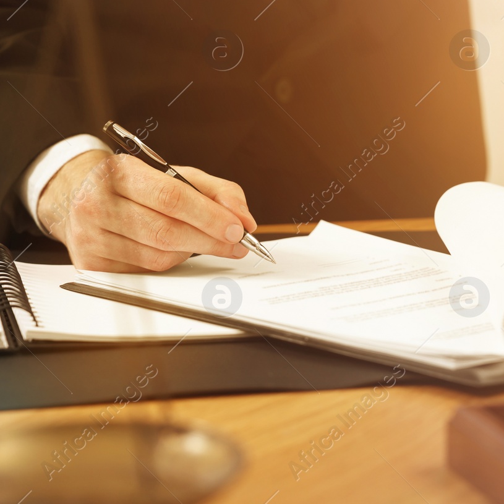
Input: The length of the silver pen is what, in m?
Output: 0.152 m
Input: If you stretched a string from the notebook page at <96, 313> straight to the silver pen at <169, 170>, how long would it be, in m?
Output: 0.142 m
